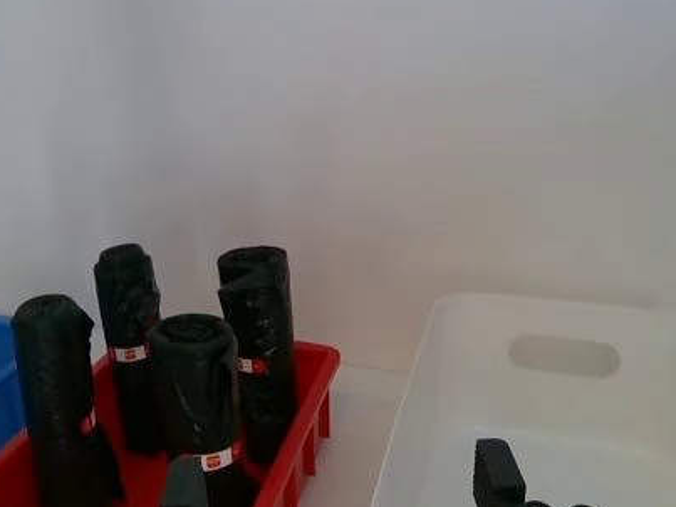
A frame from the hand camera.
The surface at (574, 440) — depth? Give it in mm. Number only.
Answer:
501
The surface at (376, 504) — depth? Give it in mm. Number only.
Answer:
298
The surface at (249, 348) — depth? Give it in mm. Number only.
Answer:
443
The surface at (180, 54) — depth? Give it in mm. Number only.
Answer:
560
The surface at (525, 368) — depth? Give it in mm. Number only.
Answer:
503
The surface at (272, 497) — depth? Give it in mm. Number only.
Answer:
359
